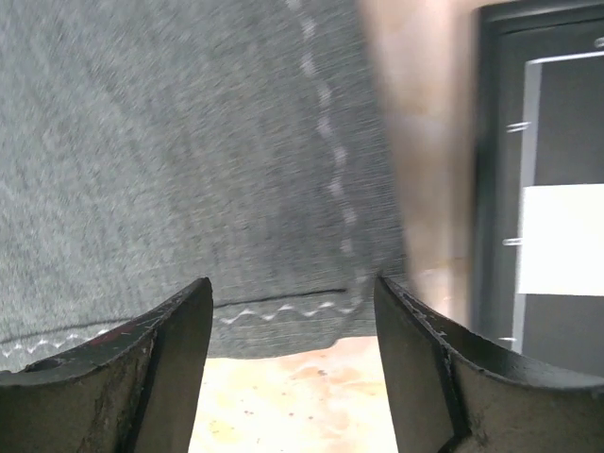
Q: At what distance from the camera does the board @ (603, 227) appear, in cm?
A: 12.0
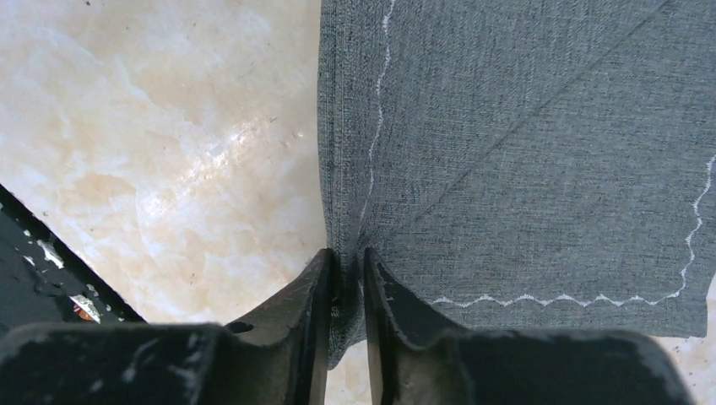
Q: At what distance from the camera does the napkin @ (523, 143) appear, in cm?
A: 18.0
